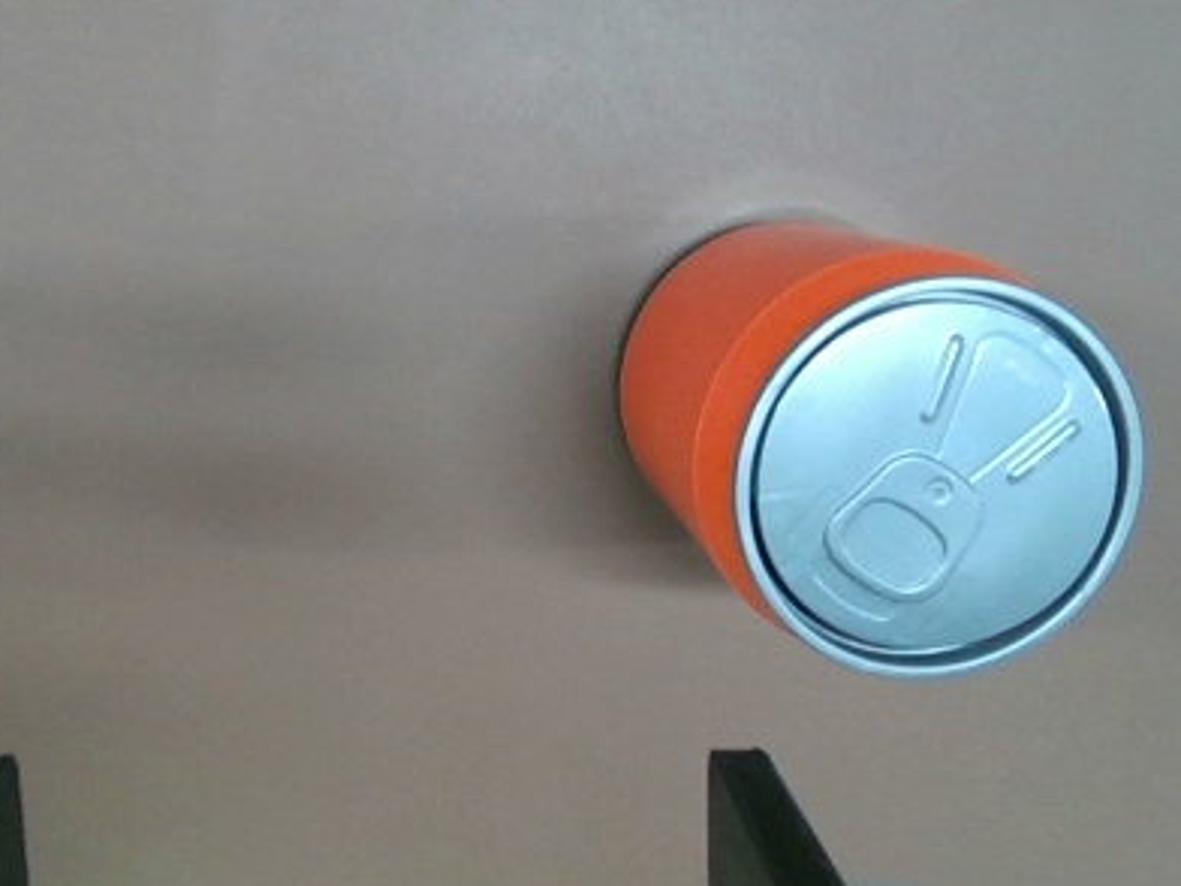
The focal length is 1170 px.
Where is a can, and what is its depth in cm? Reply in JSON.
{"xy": [890, 432], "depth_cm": 46.2}
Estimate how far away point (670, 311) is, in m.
0.60
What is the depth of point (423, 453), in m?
0.67
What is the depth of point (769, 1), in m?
0.63
